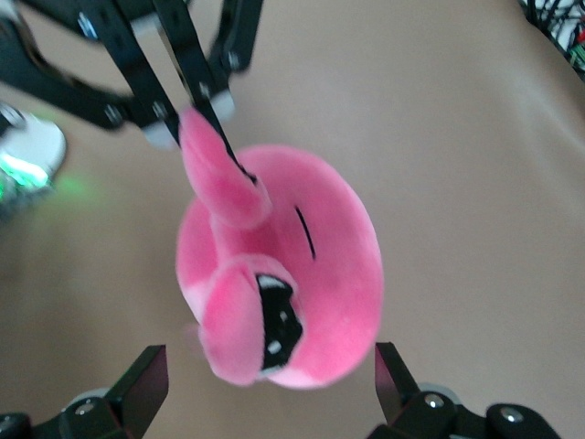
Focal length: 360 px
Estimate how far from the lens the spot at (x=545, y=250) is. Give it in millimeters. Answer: around 508 millimeters
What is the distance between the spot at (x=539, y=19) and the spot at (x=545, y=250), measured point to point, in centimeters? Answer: around 38.6 centimeters
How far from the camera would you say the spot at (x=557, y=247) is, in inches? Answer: around 19.9 inches
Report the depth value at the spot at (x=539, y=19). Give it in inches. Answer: around 22.9 inches
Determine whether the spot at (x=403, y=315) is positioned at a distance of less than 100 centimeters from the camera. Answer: yes
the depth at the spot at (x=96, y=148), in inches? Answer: around 30.7 inches
